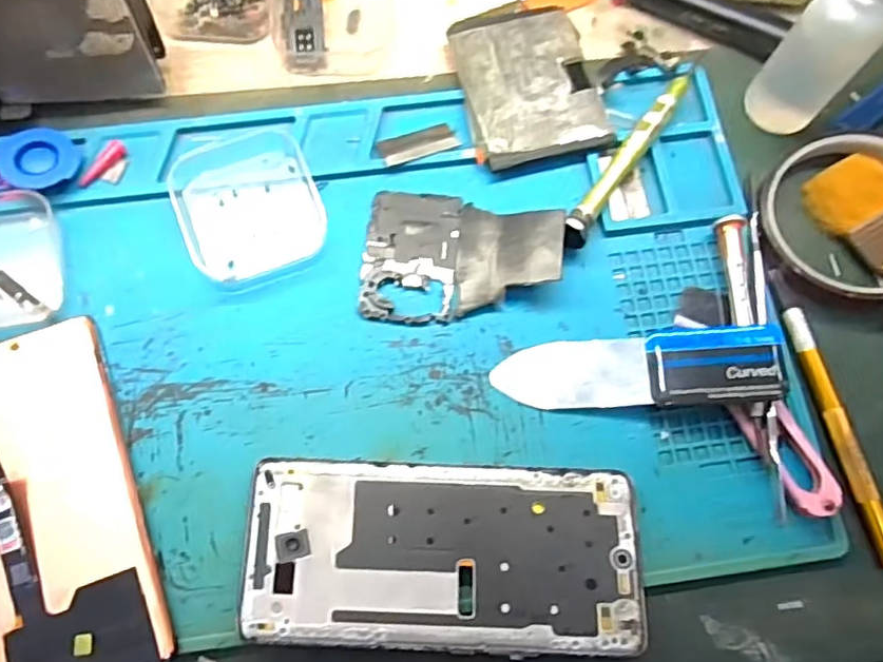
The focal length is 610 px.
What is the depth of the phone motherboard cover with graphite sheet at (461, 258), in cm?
28.2
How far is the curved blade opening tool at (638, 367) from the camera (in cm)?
26.9
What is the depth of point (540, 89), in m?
0.302
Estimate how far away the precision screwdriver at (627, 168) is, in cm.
29.3
